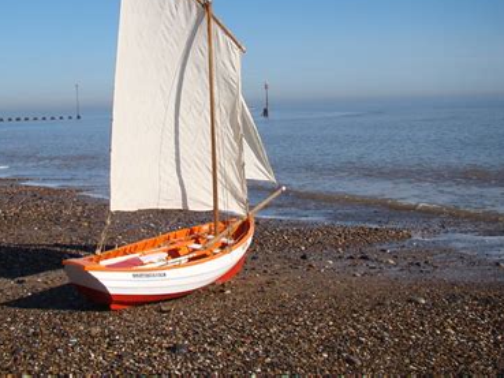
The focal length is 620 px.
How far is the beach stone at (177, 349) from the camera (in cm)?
939.8
